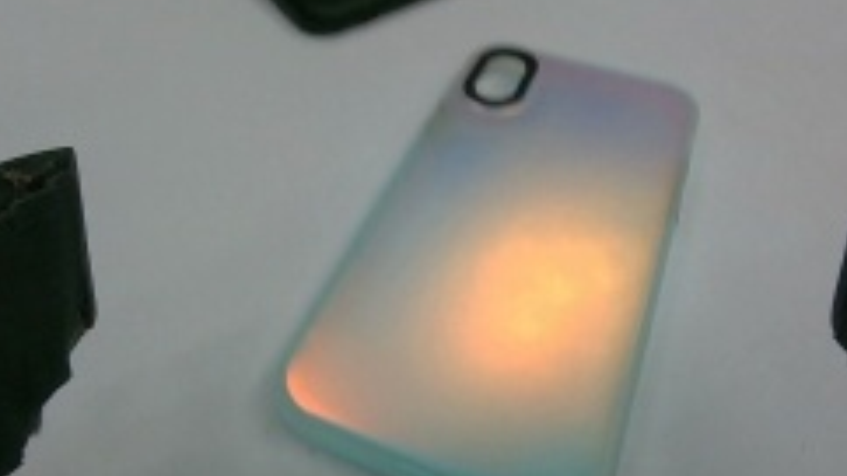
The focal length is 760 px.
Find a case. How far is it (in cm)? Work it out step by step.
Location: (509, 295)
Edge pixels: (351, 247), (647, 321)
Apparent span = sqrt((647 - 351)**2 + (321 - 247)**2) = 305 px
Actual span ~ 7.7 cm
Depth = focal length * actual span / apparent span = 760 * 7.7 / 305 = 19.2 cm
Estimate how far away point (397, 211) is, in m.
0.213
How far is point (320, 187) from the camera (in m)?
0.220
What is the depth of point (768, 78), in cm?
25.7
